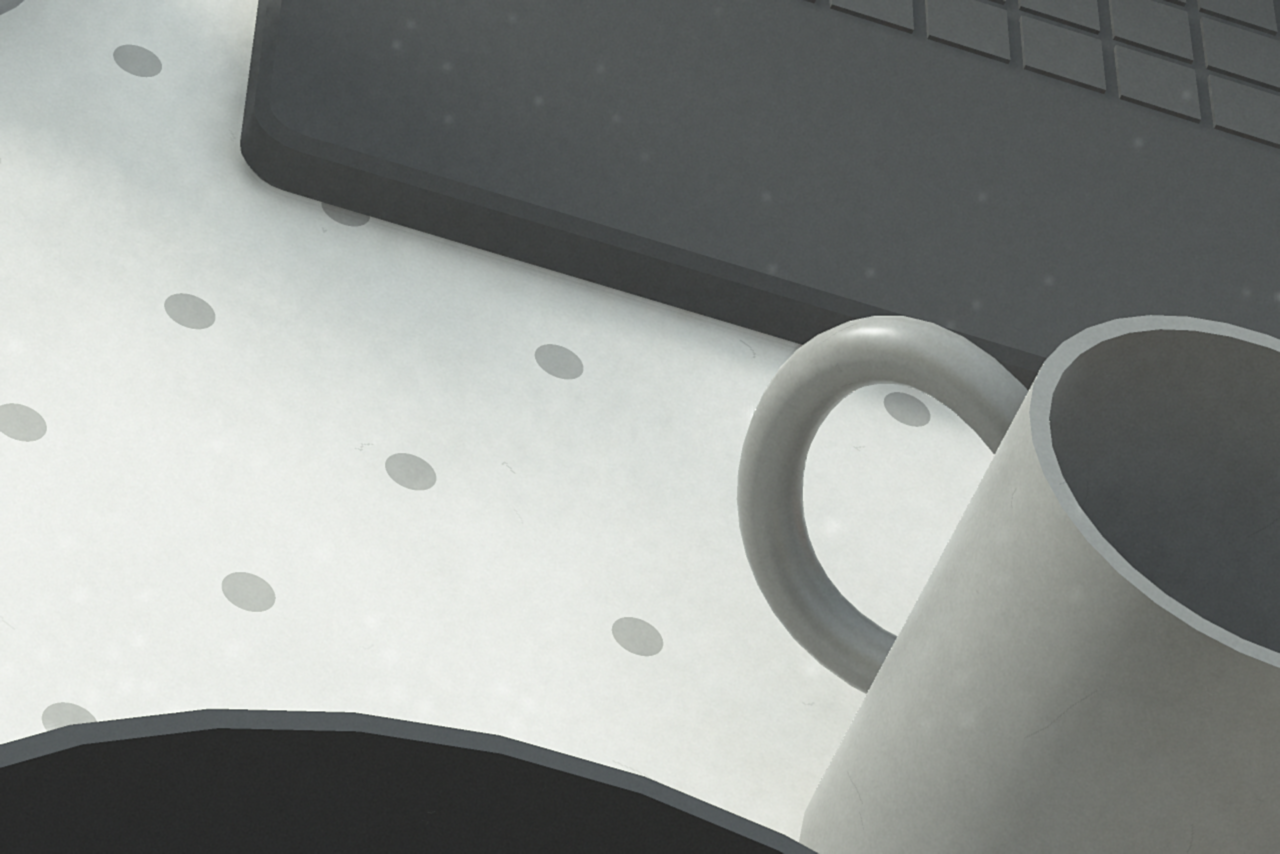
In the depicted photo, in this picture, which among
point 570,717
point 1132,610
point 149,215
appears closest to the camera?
point 1132,610

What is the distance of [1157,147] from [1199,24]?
0.154ft

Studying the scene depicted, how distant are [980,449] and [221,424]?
0.139 m

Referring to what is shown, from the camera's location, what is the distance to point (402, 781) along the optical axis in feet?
1.838

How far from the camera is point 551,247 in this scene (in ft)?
2.702

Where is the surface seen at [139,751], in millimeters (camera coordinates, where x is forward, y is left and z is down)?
(543, 55, 36)

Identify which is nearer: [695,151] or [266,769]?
[266,769]

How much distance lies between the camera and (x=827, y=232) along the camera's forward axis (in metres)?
0.844

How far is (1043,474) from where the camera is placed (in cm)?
68.1

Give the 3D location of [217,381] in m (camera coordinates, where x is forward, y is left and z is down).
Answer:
(0.776, 0.066, -0.007)

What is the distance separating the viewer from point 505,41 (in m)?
0.853

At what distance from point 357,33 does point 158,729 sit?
31.3 centimetres

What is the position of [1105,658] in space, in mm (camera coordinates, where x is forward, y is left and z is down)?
(677, -64, 32)

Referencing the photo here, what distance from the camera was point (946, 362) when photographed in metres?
0.714

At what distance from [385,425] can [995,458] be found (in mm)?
121

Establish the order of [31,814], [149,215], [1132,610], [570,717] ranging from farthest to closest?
[149,215] → [570,717] → [1132,610] → [31,814]

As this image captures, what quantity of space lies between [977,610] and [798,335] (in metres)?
0.147

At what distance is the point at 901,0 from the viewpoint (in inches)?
35.67

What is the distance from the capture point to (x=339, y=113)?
0.820 meters

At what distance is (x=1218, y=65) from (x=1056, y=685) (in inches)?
10.65

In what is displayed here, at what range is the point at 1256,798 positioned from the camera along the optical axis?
683 mm
